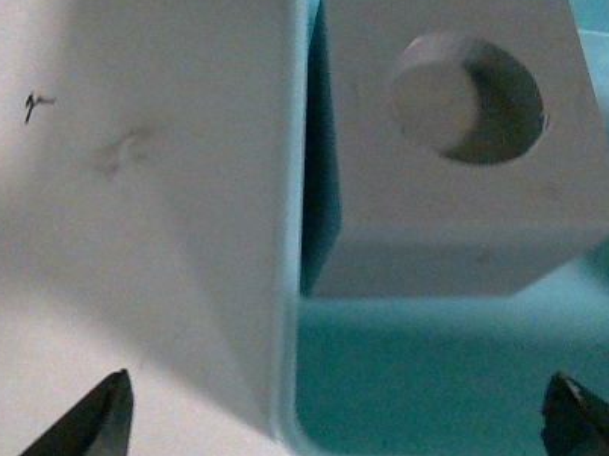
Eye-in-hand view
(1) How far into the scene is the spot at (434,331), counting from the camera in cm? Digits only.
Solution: 25.1
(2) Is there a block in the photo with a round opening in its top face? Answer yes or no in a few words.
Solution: Yes, there is one.
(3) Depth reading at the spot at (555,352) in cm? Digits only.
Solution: 25.8
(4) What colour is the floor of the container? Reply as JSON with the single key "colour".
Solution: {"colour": "teal"}
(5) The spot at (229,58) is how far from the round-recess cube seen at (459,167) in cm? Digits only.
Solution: 14.9
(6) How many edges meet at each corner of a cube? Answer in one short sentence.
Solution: Three edges meet at each corner of a cube.
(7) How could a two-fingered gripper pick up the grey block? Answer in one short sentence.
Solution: Close the fingers on two opposite sides of the block and lift it straight up, clear of the wall beside it.
